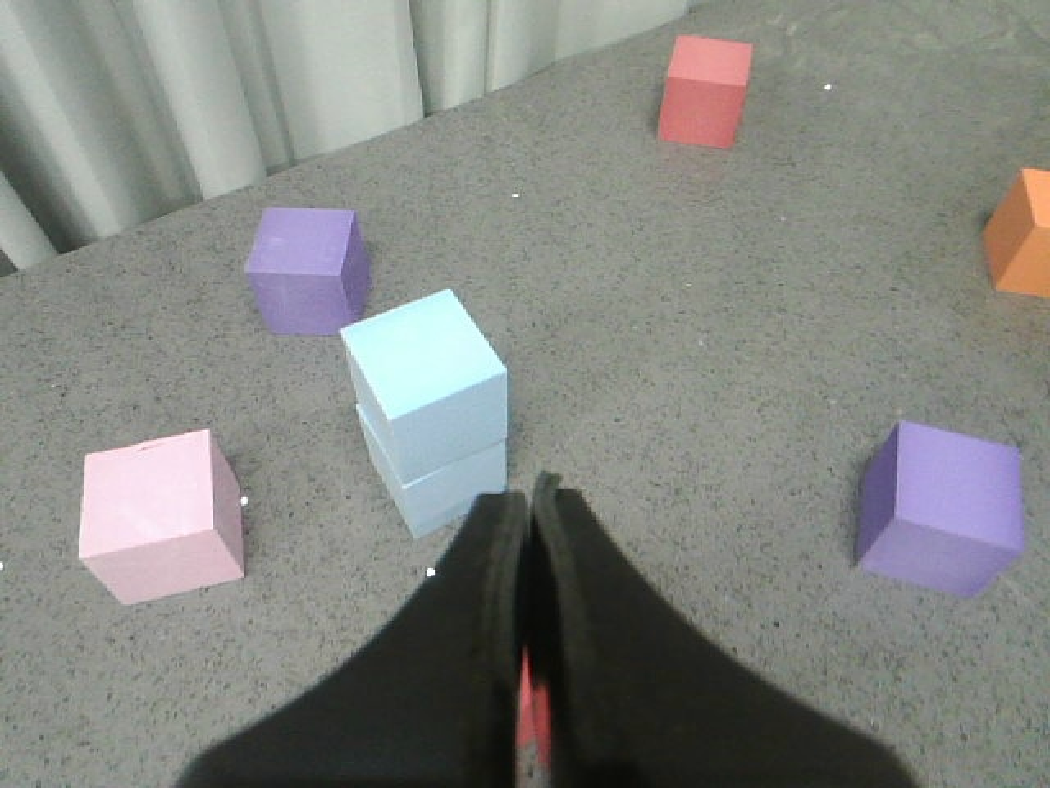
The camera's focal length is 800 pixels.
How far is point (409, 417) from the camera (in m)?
0.360
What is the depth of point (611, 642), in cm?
7.4
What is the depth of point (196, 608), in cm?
42.5
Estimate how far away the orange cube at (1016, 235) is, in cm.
54.7
